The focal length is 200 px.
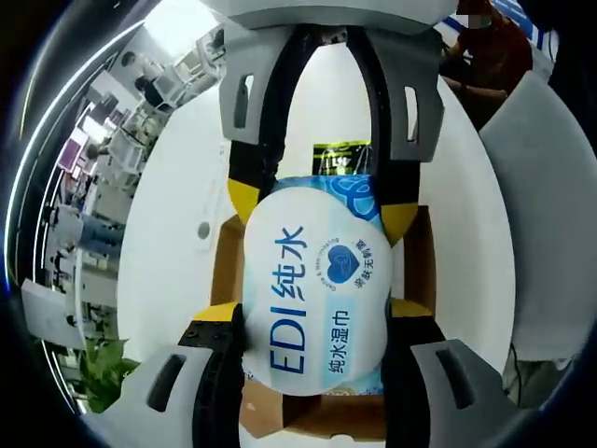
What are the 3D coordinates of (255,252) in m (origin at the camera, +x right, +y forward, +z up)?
(-0.026, 0.097, -0.018)

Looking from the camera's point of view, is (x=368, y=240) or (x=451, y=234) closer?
(x=368, y=240)

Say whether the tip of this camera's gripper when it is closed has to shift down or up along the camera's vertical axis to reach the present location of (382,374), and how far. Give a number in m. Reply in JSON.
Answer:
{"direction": "down", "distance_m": 0.026}

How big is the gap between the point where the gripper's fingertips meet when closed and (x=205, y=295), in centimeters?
31.0

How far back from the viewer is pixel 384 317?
78 millimetres

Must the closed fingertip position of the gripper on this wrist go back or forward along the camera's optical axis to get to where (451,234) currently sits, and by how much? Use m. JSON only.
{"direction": "forward", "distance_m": 0.113}

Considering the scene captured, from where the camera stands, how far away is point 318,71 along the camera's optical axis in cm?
47.1

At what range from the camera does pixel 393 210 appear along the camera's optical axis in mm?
92

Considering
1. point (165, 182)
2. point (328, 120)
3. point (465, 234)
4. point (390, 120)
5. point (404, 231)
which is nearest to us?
point (390, 120)

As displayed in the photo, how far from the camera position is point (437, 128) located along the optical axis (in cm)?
6.6

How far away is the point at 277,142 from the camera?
9.6cm

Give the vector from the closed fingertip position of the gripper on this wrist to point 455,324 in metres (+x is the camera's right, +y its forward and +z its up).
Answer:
(0.216, 0.067, -0.105)

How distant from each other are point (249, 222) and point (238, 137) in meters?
0.045

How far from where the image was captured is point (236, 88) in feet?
0.247

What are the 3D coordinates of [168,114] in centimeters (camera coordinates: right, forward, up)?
(-199.7, 203.6, 146.1)

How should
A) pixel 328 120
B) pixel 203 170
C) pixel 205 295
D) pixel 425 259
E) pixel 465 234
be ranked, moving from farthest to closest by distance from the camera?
pixel 203 170 > pixel 328 120 > pixel 205 295 > pixel 465 234 > pixel 425 259

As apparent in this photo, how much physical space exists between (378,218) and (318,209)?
3.1 centimetres

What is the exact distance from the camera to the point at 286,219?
97mm

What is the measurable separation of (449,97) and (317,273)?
1.645 ft

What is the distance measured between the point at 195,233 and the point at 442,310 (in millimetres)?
492

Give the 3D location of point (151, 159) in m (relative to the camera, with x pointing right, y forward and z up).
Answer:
(-0.713, 0.669, 0.261)

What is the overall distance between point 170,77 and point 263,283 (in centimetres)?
312.8

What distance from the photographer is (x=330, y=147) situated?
0.353 m

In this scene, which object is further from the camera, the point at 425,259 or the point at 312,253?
the point at 425,259

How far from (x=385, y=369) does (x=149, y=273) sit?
615 millimetres

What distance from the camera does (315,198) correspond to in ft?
0.324
